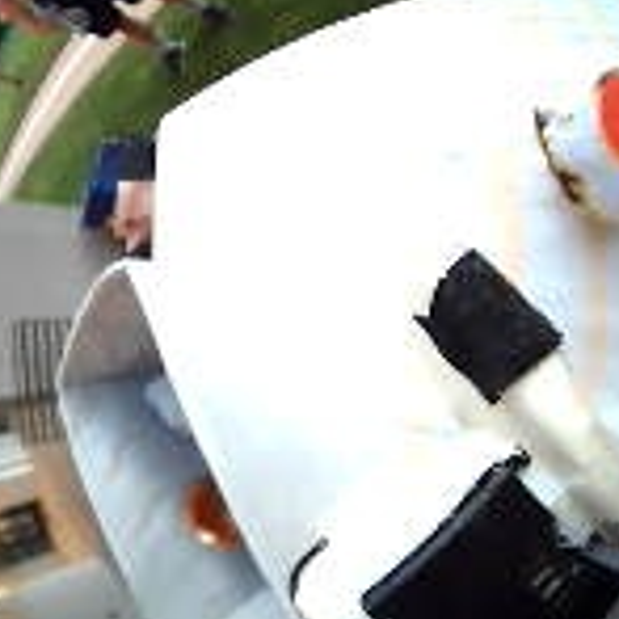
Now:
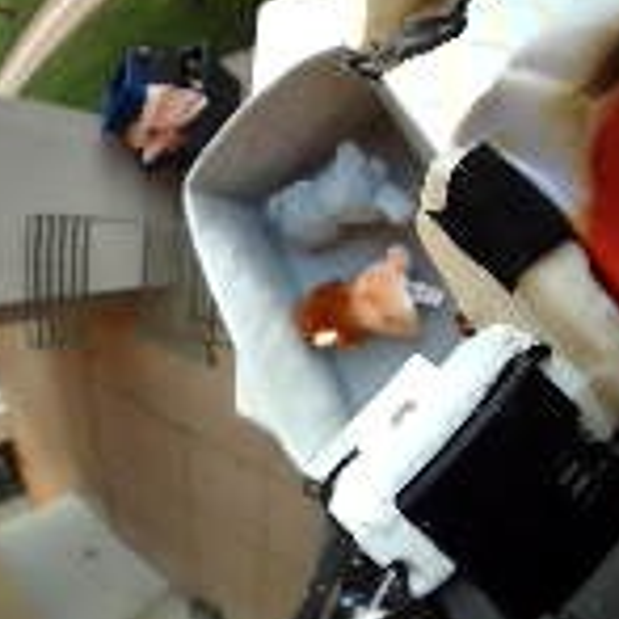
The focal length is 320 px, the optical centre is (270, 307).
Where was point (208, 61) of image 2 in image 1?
hidden
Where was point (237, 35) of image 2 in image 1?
hidden
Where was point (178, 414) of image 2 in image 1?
hidden
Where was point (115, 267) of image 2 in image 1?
hidden
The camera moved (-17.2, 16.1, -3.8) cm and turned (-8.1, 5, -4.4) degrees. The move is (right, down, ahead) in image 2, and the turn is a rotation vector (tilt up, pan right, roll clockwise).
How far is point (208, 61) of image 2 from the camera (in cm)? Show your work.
Same point in image 1: hidden, so can't triangulate
Depth by eye ≈ 111.4 cm
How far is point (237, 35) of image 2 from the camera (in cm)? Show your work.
Same point in image 1: hidden, so can't triangulate
Depth by eye ≈ 133.8 cm
